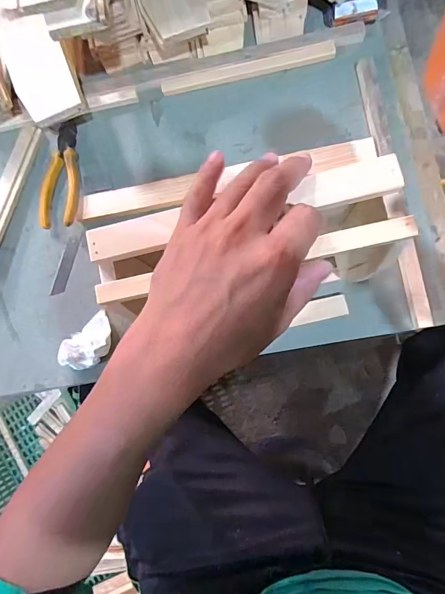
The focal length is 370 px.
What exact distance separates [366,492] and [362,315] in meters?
0.20

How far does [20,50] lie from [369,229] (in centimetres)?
48.3

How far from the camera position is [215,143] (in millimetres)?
490

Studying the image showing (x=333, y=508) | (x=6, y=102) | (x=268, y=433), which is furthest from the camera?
(x=268, y=433)

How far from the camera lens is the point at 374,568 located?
0.38m

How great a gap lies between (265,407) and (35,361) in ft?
1.97

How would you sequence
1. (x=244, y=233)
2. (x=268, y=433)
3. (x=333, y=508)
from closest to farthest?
(x=244, y=233), (x=333, y=508), (x=268, y=433)

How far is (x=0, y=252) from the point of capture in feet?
1.63

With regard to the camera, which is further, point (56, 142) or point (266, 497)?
point (56, 142)

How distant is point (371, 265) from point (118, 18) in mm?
407

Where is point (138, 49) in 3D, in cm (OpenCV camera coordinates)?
(-11.1, -32.7, 48.8)

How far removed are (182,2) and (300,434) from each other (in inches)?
34.05

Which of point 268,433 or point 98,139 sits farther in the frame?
point 268,433

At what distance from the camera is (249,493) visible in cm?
42.3

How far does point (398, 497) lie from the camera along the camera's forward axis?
0.41 metres

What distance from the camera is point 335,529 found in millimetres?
403

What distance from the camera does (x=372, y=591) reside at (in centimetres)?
34.8

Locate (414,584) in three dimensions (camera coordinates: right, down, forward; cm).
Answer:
(18.9, 28.3, 36.5)

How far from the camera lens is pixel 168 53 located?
463mm

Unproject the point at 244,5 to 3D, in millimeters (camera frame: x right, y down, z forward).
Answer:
(27, -369, 468)

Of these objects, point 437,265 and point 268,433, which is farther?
point 268,433

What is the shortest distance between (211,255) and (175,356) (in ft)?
0.20

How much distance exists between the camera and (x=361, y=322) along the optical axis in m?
0.45
